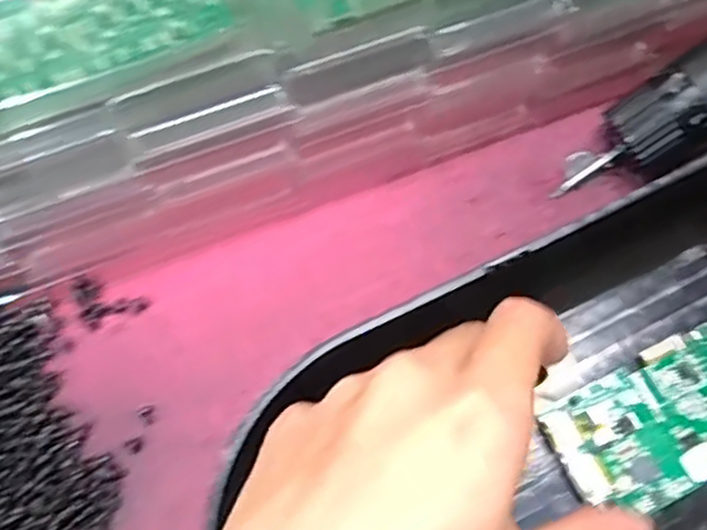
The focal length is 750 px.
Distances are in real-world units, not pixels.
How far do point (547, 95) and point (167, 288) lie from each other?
0.169 m

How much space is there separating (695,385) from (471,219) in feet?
0.339

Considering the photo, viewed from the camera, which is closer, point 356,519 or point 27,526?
point 356,519

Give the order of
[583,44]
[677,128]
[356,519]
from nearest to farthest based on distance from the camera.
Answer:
[356,519]
[677,128]
[583,44]

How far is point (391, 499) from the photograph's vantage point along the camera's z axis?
0.564ft

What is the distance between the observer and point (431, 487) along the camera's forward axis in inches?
6.87

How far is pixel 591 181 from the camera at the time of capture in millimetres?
301

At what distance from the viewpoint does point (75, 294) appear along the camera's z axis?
11.34 inches

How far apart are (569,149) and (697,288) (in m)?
0.076

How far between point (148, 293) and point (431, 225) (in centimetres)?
10.9

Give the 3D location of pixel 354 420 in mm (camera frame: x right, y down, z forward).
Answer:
(0, 40, 192)

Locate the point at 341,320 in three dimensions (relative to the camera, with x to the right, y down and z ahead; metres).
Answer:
(-0.004, 0.021, 0.278)

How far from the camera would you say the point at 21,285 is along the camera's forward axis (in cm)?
26.9

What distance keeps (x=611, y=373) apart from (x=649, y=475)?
3.8cm

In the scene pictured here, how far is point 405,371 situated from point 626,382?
0.106 metres

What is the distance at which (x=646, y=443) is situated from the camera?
24.9cm

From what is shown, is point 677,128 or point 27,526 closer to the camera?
point 27,526

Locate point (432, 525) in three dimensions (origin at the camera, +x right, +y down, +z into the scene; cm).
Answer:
(1.9, 6.2, 17.3)

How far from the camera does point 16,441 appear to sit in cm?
26.1

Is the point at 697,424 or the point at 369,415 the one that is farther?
the point at 697,424

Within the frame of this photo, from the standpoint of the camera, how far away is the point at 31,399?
26.9cm

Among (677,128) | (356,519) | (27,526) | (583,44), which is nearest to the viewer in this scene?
(356,519)

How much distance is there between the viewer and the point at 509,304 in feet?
0.723
